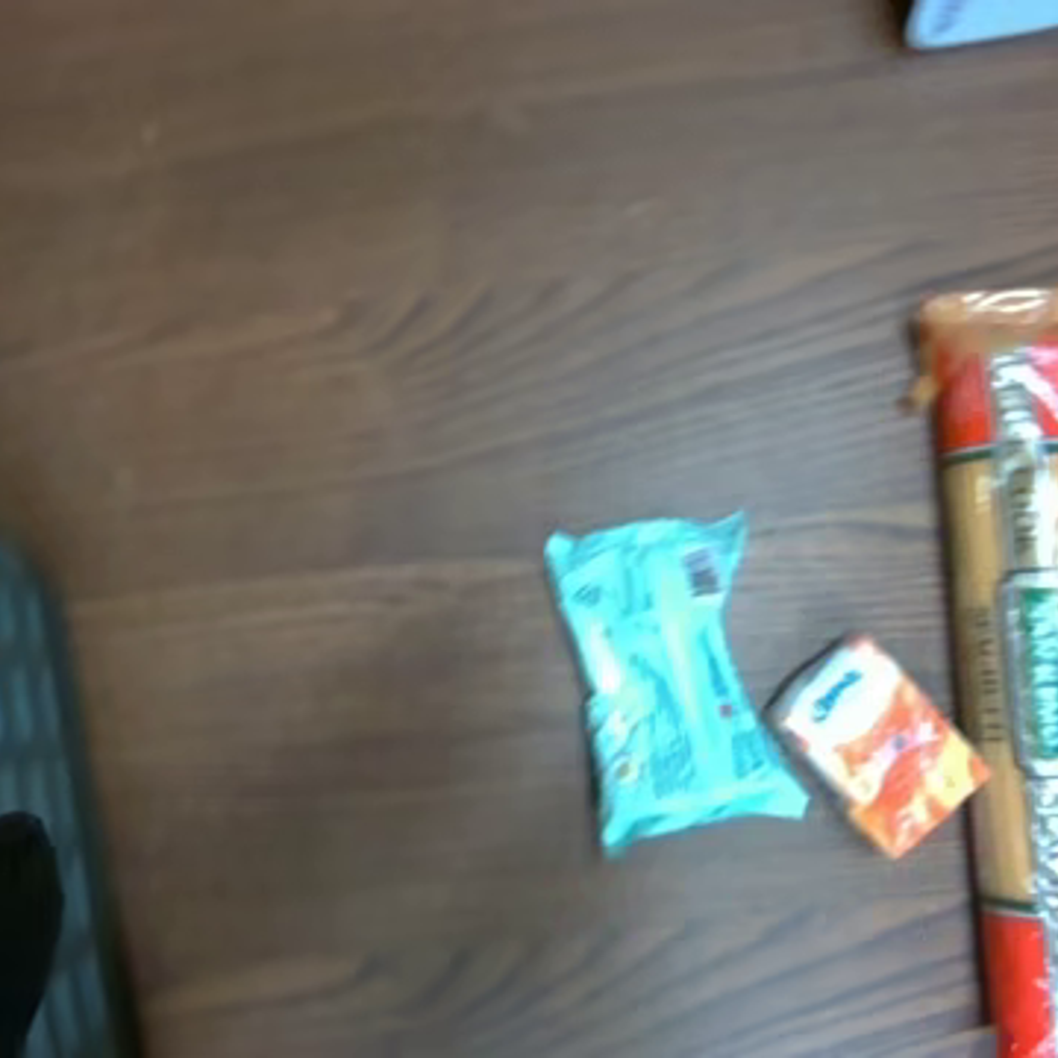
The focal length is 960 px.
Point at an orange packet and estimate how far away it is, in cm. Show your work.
Pixel: (859, 721)
Edges: (809, 670), (940, 817)
Size in pixels = √((940 - 809)² + (817 - 670)²) = 197 px
Real size ≈ 7.5 cm
Distance from the camera = focal length · real size / size in pixels = 960 · 7.5 / 197 = 36.5 cm
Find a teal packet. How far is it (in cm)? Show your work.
Pixel: (692, 765)
Edges: (646, 522), (704, 822)
Size in pixels = √((704 - 646)² + (822 - 522)²) = 306 px
Real size ≈ 12.3 cm
Distance from the camera = focal length · real size / size in pixels = 960 · 12.3 / 306 = 38.6 cm
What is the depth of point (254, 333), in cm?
43.7
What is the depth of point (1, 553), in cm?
36.3
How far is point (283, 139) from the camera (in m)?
0.45
